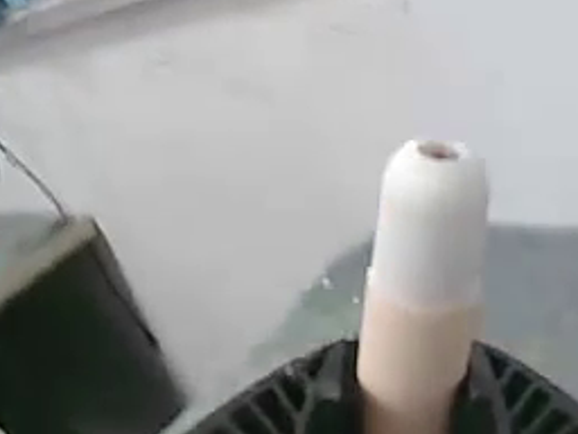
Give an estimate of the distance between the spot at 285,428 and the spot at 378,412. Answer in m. 0.014 meters.
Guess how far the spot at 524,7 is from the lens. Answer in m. 0.605 meters.
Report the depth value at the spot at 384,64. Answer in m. 0.742 meters.
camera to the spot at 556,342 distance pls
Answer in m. 0.547 meters.
